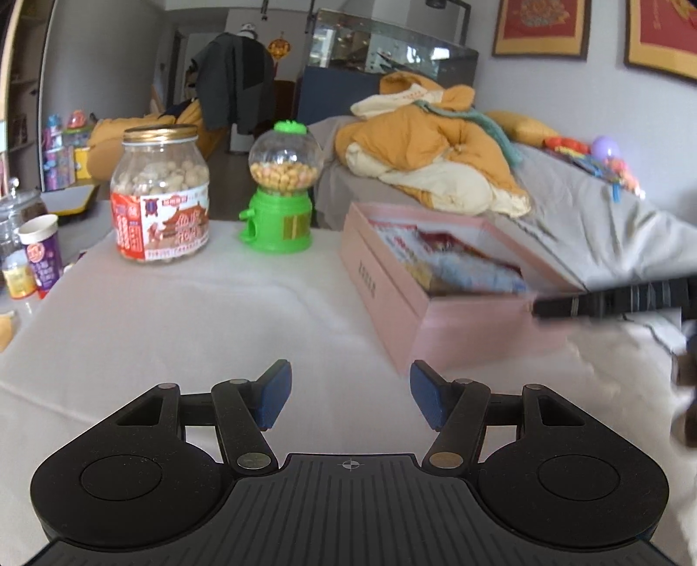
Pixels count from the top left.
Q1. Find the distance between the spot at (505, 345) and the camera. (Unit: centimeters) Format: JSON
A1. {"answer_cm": 24.8}

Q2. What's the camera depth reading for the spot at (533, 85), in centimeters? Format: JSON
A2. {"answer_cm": 116.0}

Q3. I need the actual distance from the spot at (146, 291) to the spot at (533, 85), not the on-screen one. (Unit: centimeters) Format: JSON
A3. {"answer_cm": 171.1}

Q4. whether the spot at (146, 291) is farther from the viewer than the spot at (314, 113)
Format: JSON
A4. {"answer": false}

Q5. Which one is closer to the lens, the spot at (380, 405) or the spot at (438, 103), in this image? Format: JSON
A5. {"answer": "spot at (380, 405)"}

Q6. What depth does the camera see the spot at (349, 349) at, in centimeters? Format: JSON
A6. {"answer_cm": 24.7}

